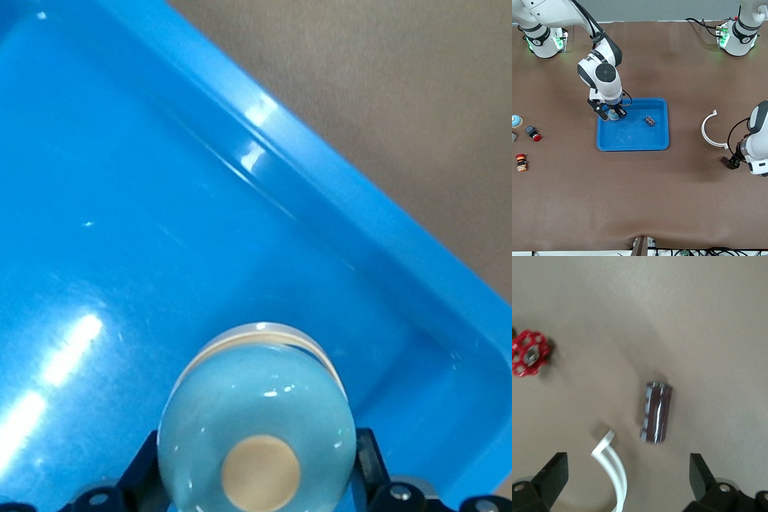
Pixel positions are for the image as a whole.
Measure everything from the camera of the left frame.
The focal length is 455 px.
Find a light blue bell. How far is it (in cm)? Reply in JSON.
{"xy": [257, 452], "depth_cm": 11.6}
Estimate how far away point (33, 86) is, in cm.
16.6
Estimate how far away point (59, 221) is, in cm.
17.3
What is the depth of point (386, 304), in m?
0.181
